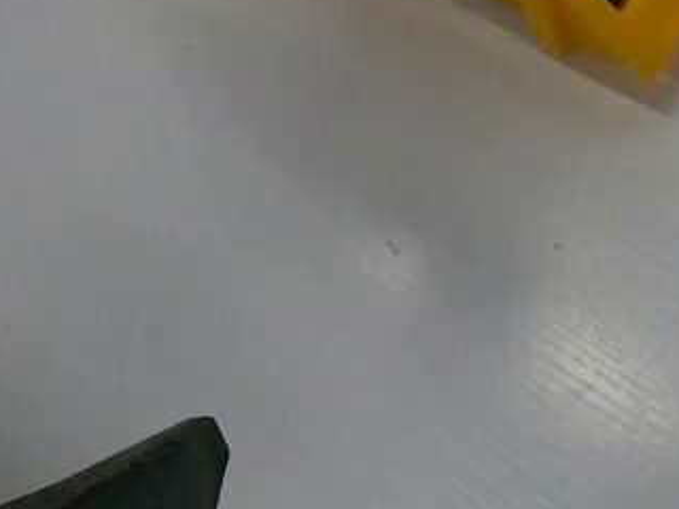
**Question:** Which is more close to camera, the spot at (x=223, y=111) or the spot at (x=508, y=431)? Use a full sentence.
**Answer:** In this photo, of the spot at (x=223, y=111) and the spot at (x=508, y=431), the one closer to the camera is the spot at (x=508, y=431).

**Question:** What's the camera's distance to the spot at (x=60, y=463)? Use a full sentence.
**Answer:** Along the camera's viewing axis, the spot at (x=60, y=463) is 43.2cm out.

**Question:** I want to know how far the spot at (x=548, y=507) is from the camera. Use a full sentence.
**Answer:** In this image, the depth of the spot at (x=548, y=507) is roughly 32.2cm.

